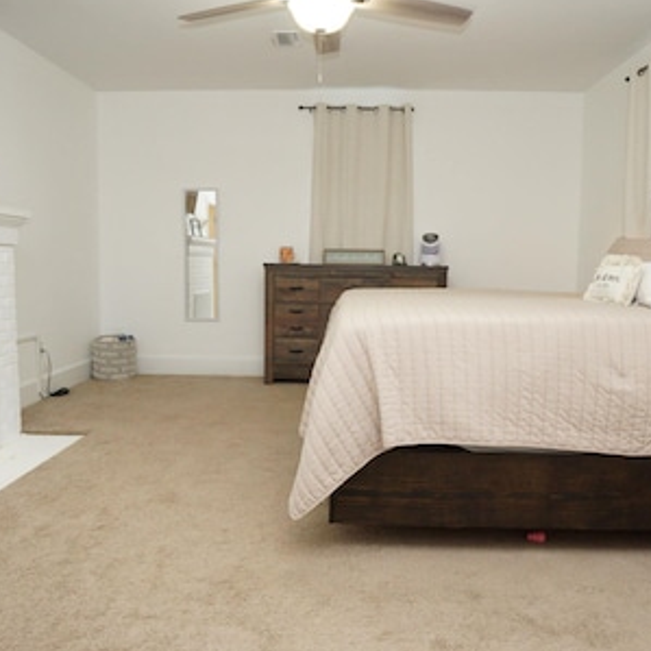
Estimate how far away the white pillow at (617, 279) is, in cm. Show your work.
Endpoints: (586, 288), (638, 288)
Physical size ≈ 24.1 cm
Apparent size = 638 - 586 = 52 px
Focal length ≈ 590 px
Depth = focal length × physical size / apparent size = 590 × 24.1 / 52 = 273.4 cm
